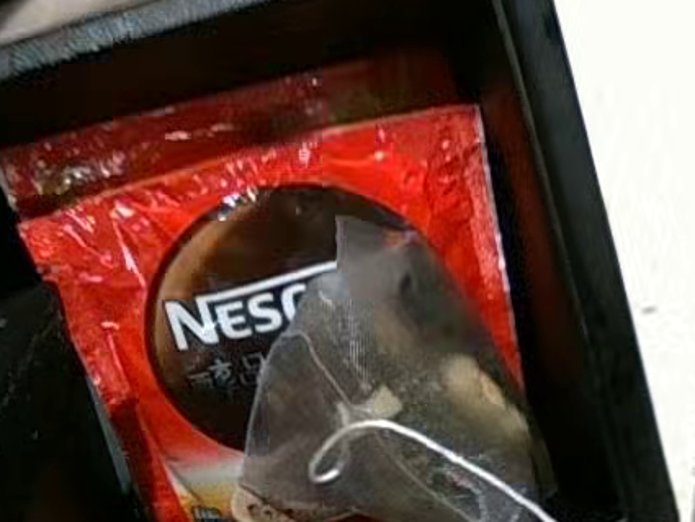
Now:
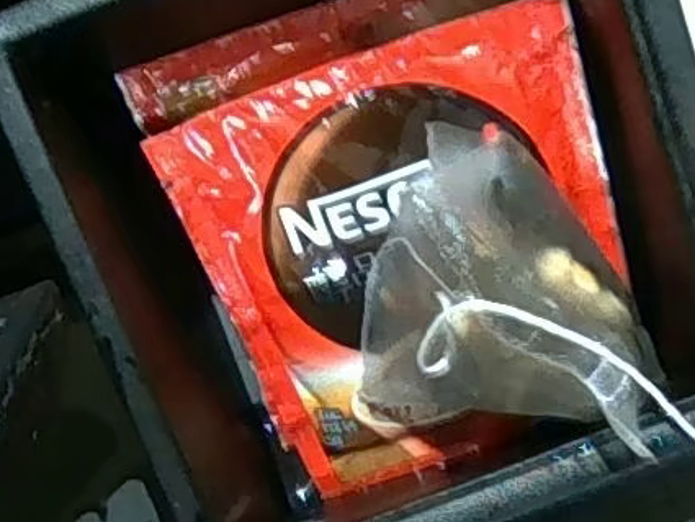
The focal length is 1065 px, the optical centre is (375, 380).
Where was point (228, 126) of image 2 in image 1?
[114, 213]
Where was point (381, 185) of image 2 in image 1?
[276, 285]
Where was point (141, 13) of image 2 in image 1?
[16, 95]
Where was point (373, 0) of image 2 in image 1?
[274, 94]
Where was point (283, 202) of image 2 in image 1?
[170, 295]
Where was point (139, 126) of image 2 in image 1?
[14, 209]
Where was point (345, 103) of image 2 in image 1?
[243, 199]
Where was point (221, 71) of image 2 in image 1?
[107, 156]
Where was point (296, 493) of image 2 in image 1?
out of view
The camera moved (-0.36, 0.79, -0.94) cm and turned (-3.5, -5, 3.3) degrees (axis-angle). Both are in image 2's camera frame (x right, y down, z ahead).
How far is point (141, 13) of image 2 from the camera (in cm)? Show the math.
Match in image 1: (16, 95)
Lens distortion: small
Without the rotation = (16, 95) rotated by (3.5, 5, -3.3) degrees = (94, 51)
Parallax in x = 94 - 141 = -47 px
Pixels from centre = 94 - 375 = -281 px
Depth = (focal length · move right - pixels from centre · move ahead) / parallax = (1065 · (-0.36) - (-281) · (-0.94)) / (-47) = (-383.4 - 264.14) / (-47) = -647.54 / (-47) = 13.8 cm
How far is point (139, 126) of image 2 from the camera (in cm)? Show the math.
Match in image 1: (14, 209)
Lens distortion: small
Without the rotation = (14, 209) rotated by (3.5, 5, -3.3) degrees = (101, 165)
Parallax in y = 165 - 126 = 39 px
Pixels from centre = 165 - 380 = -215 px
Depth = (focal length · move down - pixels from centre · move ahead) / parallax = (1065 · 0.79 - (-215) · (-0.94)) / 39 = (841.35 - 202.1) / 39 = 639.25 / 39 = 16.4 cm
